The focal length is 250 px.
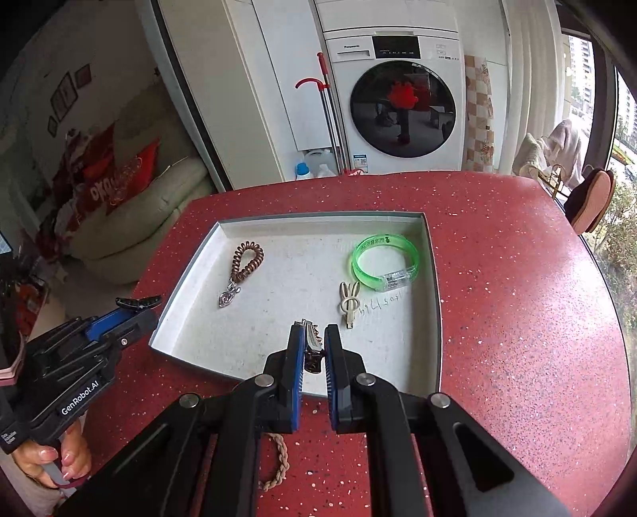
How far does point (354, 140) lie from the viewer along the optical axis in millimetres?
1043

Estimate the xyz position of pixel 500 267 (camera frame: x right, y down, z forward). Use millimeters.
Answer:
(225, -5, 228)

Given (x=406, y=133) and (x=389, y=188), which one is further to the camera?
(x=406, y=133)

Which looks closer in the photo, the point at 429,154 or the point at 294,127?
the point at 429,154

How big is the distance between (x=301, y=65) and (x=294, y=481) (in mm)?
1278

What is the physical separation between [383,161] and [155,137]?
4.305 feet

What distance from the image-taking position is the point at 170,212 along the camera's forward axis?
812mm

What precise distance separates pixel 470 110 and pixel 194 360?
137.0 centimetres

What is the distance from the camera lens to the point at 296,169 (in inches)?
45.58

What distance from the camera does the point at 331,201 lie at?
0.374m

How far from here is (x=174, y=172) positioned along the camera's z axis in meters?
0.868

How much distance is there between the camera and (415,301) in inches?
8.97

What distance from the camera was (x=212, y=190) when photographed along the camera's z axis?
1111 millimetres

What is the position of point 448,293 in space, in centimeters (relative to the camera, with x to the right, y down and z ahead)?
(14.4, 2.3, 22.8)

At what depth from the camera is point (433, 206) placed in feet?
1.040

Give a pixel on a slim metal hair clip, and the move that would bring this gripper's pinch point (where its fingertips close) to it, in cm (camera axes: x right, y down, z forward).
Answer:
[311, 342], offset (-0.1, 0.0, -0.7)

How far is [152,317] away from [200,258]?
167 mm

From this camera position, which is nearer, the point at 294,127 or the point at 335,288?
the point at 335,288
